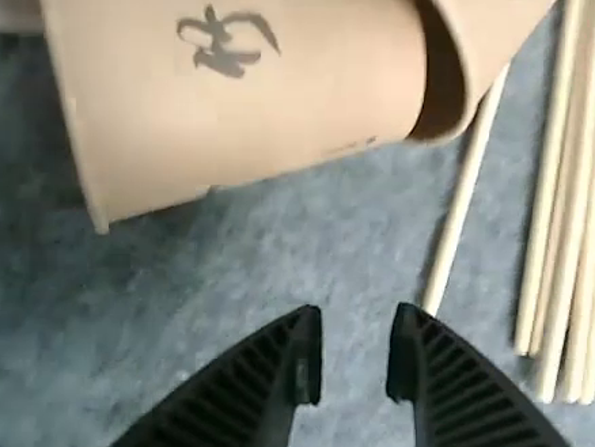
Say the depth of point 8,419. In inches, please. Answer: 6.8 inches.
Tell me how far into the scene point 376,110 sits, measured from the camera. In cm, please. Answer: 15.7 centimeters.
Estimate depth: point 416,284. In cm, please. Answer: 19.4 centimeters.
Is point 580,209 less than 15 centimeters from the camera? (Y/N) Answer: N.
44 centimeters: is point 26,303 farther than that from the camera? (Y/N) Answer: N.
